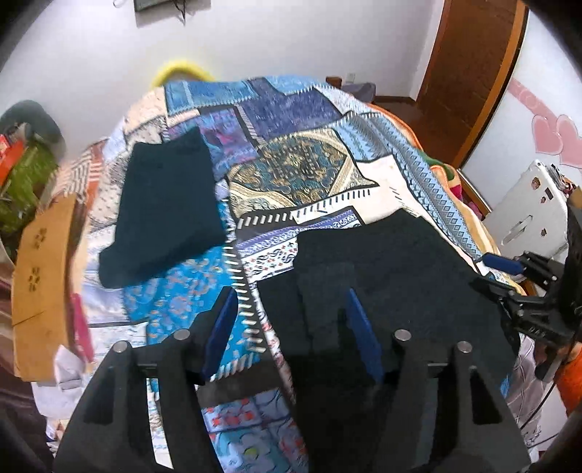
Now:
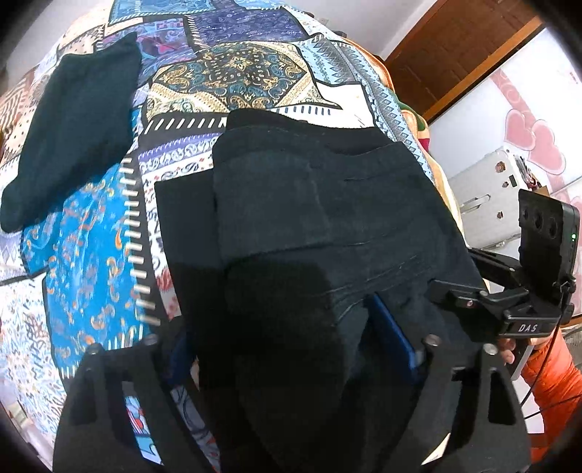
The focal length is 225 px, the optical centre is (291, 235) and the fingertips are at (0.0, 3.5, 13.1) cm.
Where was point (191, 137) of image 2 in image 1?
[273, 231]
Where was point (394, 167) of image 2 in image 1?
[417, 240]
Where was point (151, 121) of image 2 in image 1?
[240, 218]
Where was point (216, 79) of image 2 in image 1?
[280, 177]
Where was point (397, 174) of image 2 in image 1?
[420, 245]
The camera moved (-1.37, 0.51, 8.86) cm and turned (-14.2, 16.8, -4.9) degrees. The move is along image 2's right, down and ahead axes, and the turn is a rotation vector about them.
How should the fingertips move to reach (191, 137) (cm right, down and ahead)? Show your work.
Same point in image 1: (273, 231)
Lens distortion: too large to triangulate
Depth by eye ≈ 16.1 cm
Right of the camera ≈ -8.4 cm
Down from the camera ≈ -8.2 cm
Offset = (right, down, depth) - fingertips = (-8.4, -8.2, 16.1) - (0.0, 3.5, 13.1) = (-8.4, -11.7, 3.0) cm
Between the fingers? no
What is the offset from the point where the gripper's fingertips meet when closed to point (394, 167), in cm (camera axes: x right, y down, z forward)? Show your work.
Same point in image 1: (417, 240)
Lens distortion: too large to triangulate
Depth by eye ≈ 15.7 cm
Right of the camera ≈ 8.1 cm
Down from the camera ≈ -5.3 cm
Offset = (right, down, depth) - fingertips = (8.1, -5.3, 15.7) - (0.0, 3.5, 13.1) = (8.1, -8.8, 2.6) cm
Between the fingers? no
